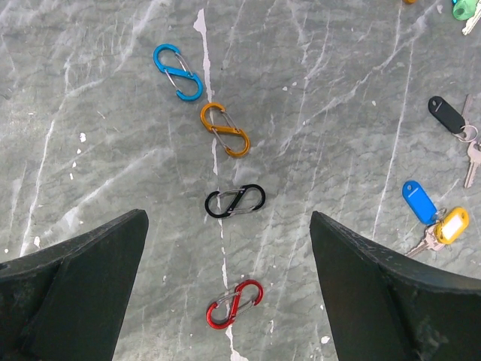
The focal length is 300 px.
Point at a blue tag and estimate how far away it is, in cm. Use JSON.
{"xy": [425, 210], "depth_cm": 28.8}
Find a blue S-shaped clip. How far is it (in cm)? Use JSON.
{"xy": [184, 73], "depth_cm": 23.9}
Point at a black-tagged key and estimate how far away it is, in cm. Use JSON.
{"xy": [440, 108], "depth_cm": 30.3}
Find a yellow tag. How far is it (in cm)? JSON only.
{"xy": [449, 229], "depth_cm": 29.2}
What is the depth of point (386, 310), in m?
0.070
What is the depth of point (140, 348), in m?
0.223
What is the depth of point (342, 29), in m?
0.284
